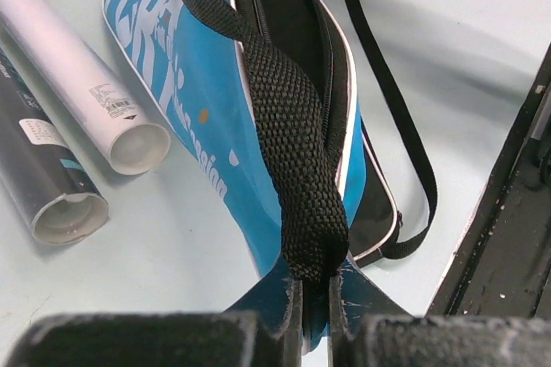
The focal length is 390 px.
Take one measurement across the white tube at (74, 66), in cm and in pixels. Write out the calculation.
True size: about 6.1 cm
Edge pixels: (52, 88), (92, 51)
Size in the image = sqrt((92 - 52)^2 + (88 - 51)^2) = 54 px
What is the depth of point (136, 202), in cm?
40.8
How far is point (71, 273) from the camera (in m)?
0.373
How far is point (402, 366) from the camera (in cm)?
3.2
